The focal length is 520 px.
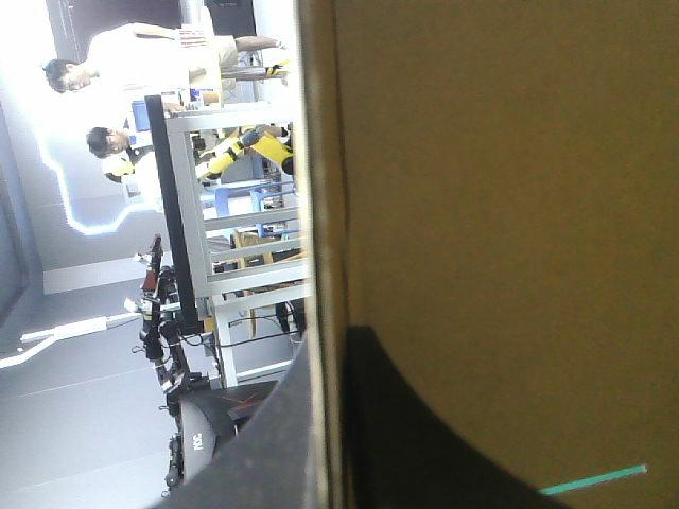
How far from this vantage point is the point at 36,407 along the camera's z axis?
3689 millimetres

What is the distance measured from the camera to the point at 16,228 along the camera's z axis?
4.927 m

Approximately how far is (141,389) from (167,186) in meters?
2.787

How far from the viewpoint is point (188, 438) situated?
5.256 ft

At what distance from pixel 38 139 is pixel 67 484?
10.212 ft

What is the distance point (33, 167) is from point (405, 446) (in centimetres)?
559.1

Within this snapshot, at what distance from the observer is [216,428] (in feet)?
5.119

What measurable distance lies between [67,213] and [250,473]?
222.47 inches

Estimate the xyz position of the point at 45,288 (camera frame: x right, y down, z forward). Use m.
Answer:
(-2.822, 0.591, 5.154)

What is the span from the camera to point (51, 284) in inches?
202.93

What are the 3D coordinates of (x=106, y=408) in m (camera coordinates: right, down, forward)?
(-1.581, 1.250, 3.663)

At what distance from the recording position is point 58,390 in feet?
12.646

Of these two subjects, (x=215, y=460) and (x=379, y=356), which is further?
(x=379, y=356)

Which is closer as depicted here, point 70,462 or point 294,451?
point 294,451

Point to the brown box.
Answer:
(510, 211)

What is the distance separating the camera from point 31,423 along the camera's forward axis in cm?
354.3

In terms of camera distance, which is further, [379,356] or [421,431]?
[379,356]

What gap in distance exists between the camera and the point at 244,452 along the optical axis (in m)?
0.071
